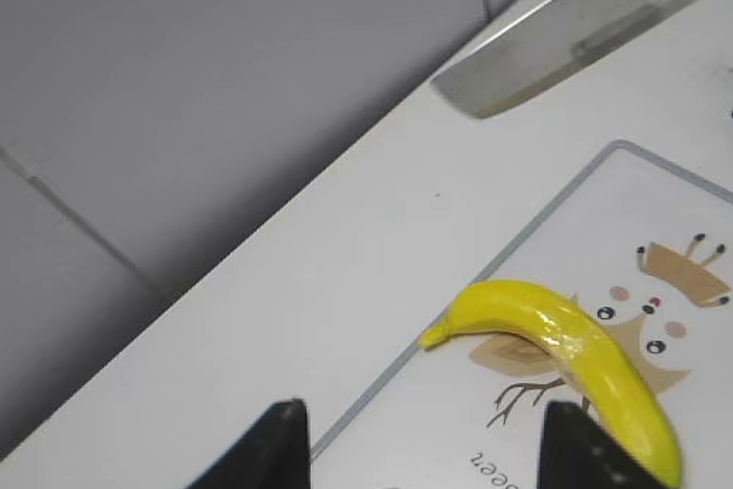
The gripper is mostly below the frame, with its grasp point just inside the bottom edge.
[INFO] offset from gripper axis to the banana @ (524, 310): right 7.1 cm / down 11.3 cm
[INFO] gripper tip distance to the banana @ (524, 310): 33.9 cm
